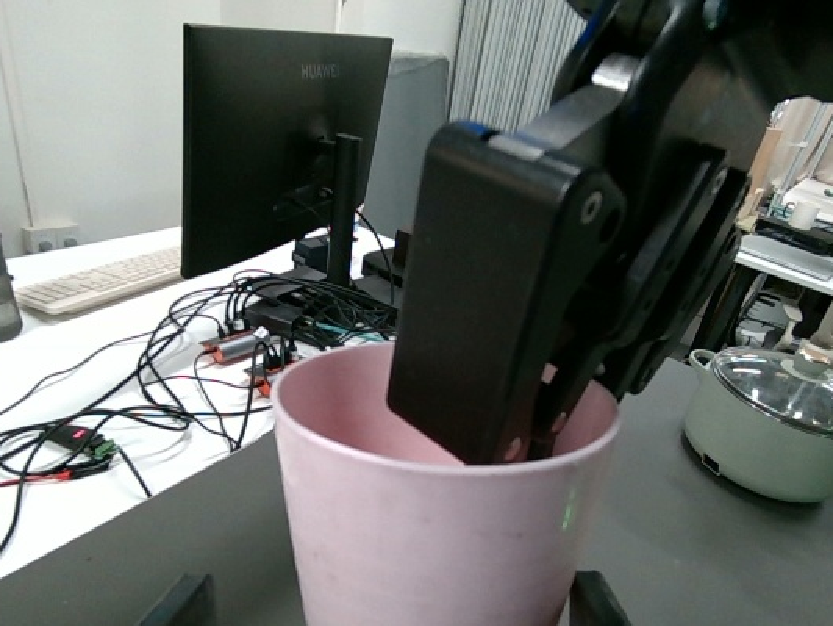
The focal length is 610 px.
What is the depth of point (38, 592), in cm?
56.1
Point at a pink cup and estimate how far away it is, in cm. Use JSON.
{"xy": [435, 562], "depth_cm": 12.0}
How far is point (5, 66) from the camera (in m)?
1.840
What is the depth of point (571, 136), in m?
0.120
